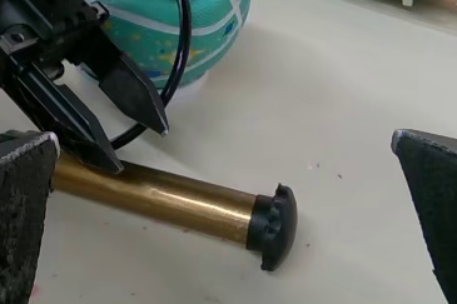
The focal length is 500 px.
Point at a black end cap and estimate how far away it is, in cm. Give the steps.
Position in the image: (274, 217)
Opposite edges: (264, 269), (281, 184)
Apparent size = sqrt((281 - 264)^2 + (269 - 184)^2) = 87 px
Physical size ≈ 4.6 cm
Distance from the camera = focal length * physical size / apparent size = 500 * 4.6 / 87 = 26.4 cm
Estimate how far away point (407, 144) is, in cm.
9.8
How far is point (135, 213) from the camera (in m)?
0.292
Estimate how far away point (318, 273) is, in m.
0.268
